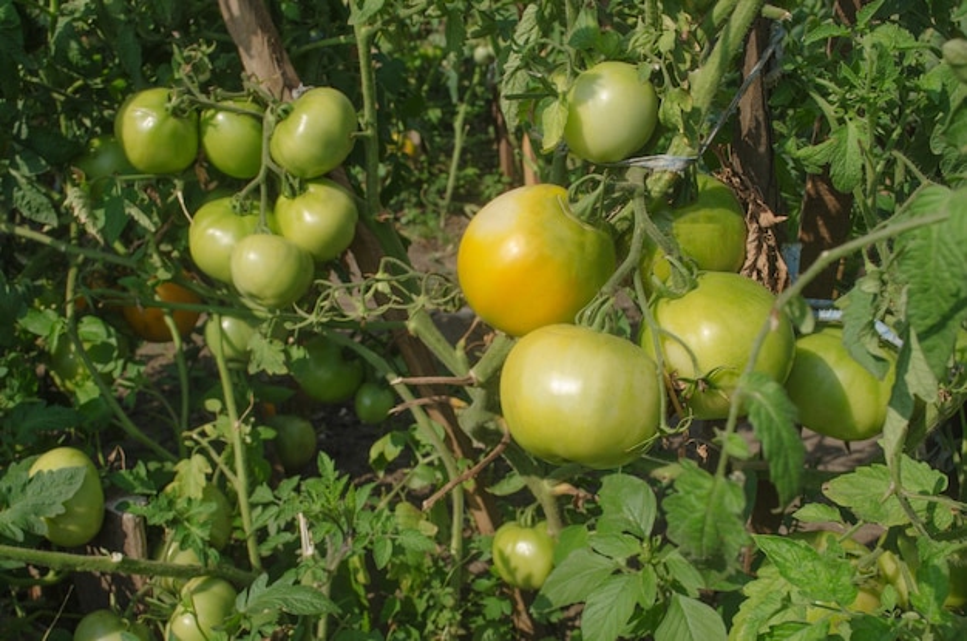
the large green tomato at x=581, y=396/the spot at pixel x=861, y=94 farther from lens - The spot at pixel x=861, y=94
the spot at pixel x=691, y=354 depth value - 70.4 cm
the large green tomato at x=581, y=396 ↔ the spot at pixel x=691, y=354 distance - 6.3 cm
estimated depth of the spot at pixel x=530, y=252 - 75.7 cm
the spot at pixel x=578, y=346 camera depth - 70.4 cm
Euclidean distance the spot at pixel x=530, y=252 to the spot at pixel x=578, y=346 - 7.8 cm
